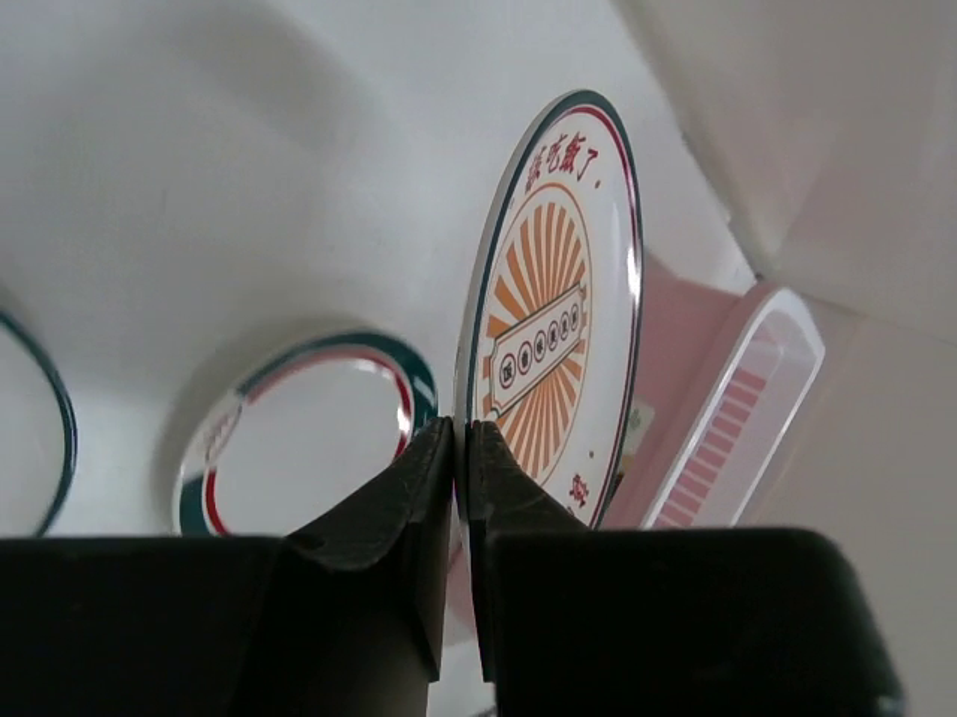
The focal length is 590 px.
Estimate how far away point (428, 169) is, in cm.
33.7
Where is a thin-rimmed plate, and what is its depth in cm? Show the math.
Position in the image: (307, 429)
Endpoints: (175, 524), (413, 351)
Span in the image = √((413 - 175)² + (524 - 351)²) = 294 px
Real span ≈ 16.7 cm
Depth = focal length × real span / span in the image = 590 × 16.7 / 294 = 33.5 cm
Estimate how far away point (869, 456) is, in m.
0.779
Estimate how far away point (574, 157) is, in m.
0.188
